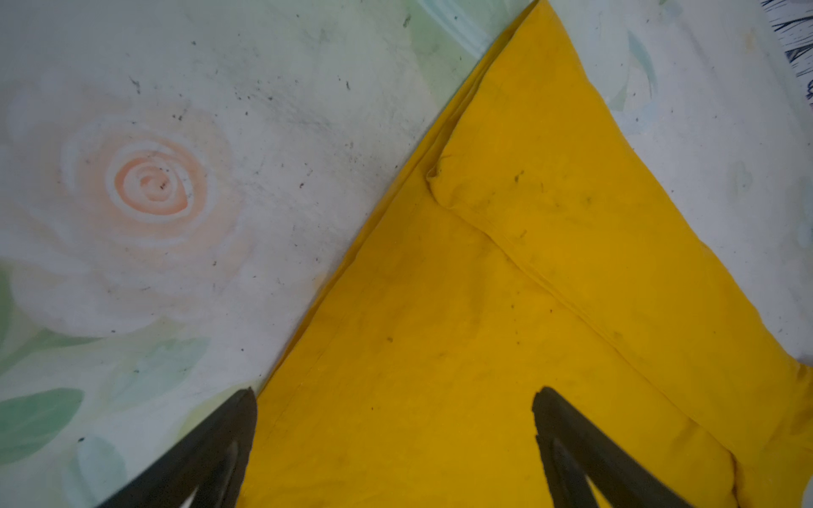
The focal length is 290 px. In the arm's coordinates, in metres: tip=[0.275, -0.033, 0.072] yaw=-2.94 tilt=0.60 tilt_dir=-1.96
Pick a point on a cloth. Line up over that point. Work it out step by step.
Cloth: at (526, 272)
Where the gripper would land: (353, 350)
Offset right in the picture ~ 0.114 m
Offset up in the picture ~ 0.036 m
Picture right, in the arm's axes = (cos(yaw), sin(yaw)) = (cos(-2.94), sin(-2.94)) = (-0.980, -0.200)
Picture up, in the arm's axes = (-sin(yaw), cos(yaw)) = (0.200, -0.980)
Move = offset right * picture right + offset up * picture up = 0.114 * (-0.980, -0.200) + 0.036 * (0.200, -0.980) = (-0.105, -0.058) m
Target = tip + move = (0.275, -0.033) + (-0.105, -0.058) = (0.170, -0.091) m
Distance to move = sqrt((-0.105)**2 + (-0.058)**2) = 0.120 m
Already lined up (within 0.02 m)? 0.120 >= 0.02, so no
